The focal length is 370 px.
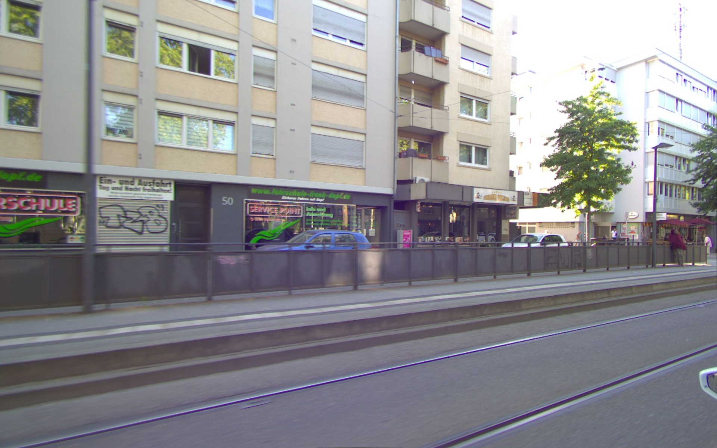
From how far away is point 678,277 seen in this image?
33.1ft

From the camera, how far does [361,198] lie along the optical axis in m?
18.2

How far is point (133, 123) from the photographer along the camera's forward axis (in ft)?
43.6

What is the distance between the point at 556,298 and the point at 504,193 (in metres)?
14.4

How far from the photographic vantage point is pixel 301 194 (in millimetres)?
16612

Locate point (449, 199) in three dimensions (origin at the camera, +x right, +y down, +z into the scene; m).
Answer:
(5.04, -1.51, 21.13)

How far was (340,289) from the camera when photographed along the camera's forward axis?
7.44 metres

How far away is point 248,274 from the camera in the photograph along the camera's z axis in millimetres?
6559

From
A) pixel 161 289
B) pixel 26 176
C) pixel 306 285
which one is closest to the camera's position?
pixel 161 289

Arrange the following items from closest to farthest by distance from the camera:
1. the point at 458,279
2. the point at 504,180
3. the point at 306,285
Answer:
the point at 306,285 → the point at 458,279 → the point at 504,180

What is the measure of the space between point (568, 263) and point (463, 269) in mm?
4615

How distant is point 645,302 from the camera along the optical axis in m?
7.97

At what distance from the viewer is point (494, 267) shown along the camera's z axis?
32.5 ft

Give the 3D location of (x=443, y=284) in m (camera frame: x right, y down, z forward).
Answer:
(1.84, 1.24, 8.24)

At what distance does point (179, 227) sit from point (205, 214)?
1130mm

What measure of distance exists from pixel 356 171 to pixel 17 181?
40.8 feet

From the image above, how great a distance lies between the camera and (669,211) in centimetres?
3777

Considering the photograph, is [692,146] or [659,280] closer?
[659,280]

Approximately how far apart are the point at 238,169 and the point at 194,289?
9745 millimetres

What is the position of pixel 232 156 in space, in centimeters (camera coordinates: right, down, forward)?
(-523, -276, 1500)

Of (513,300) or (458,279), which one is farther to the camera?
(458,279)

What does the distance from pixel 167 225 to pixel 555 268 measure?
13635 millimetres

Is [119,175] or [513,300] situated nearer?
[513,300]
